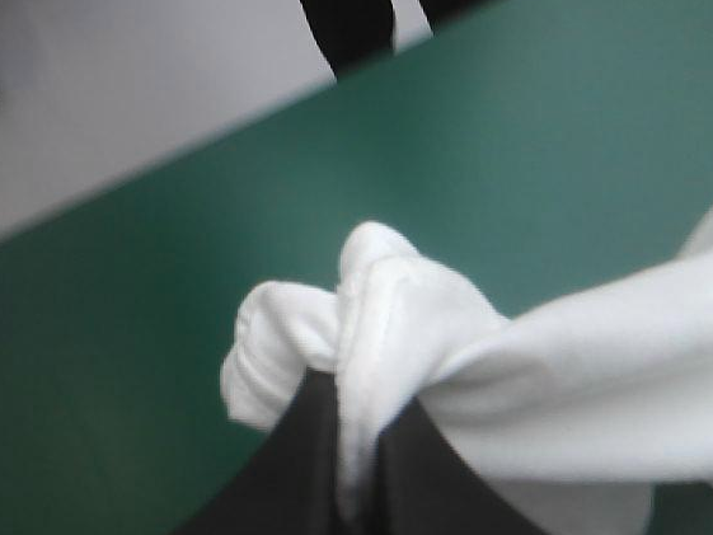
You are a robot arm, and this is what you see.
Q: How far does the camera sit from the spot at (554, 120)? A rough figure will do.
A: around 63 centimeters
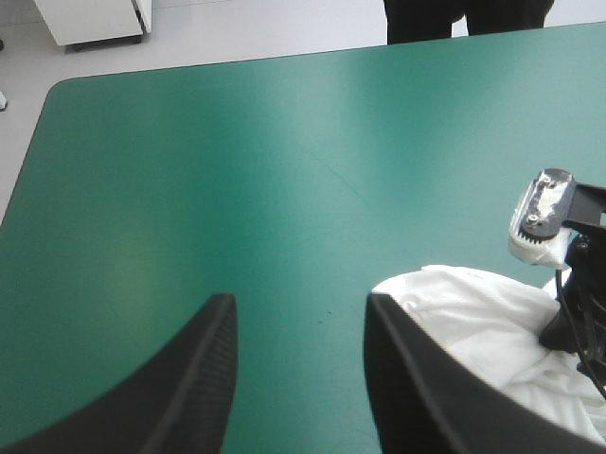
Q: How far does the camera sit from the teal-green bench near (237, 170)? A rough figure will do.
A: around 60 centimeters
